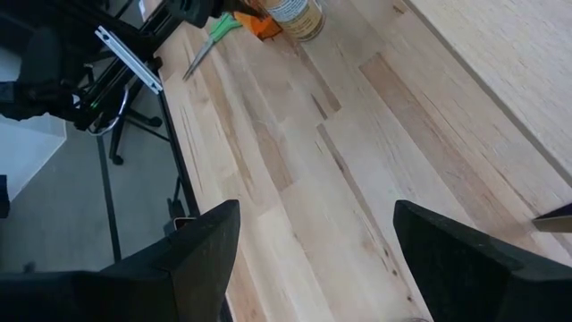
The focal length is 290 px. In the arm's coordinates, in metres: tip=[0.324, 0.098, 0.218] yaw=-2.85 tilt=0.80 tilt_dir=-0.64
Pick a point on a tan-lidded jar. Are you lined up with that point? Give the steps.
Tan-lidded jar: pixel (295, 22)
Going straight down, the gripper lands at: (417, 229)
Offset right in the image ≈ -0.113 m
Offset up in the image ≈ 0.260 m
Image right, in the arm's axes = (cos(yaw), sin(yaw)) = (cos(-2.85), sin(-2.85)) = (-0.958, -0.287)
Image up, in the arm's axes = (-sin(yaw), cos(yaw)) = (0.287, -0.958)
Move = offset right × image right + offset up × image up = -0.113 × (-0.958, -0.287) + 0.260 × (0.287, -0.958) = (0.183, -0.217) m
Goal = tip + move = (0.324, 0.098) + (0.183, -0.217) = (0.507, -0.119) m
Length of the move = √(0.183² + (-0.217)²) = 0.284 m
Lined up (within 0.02 m)? 0.284 ≥ 0.02, so no
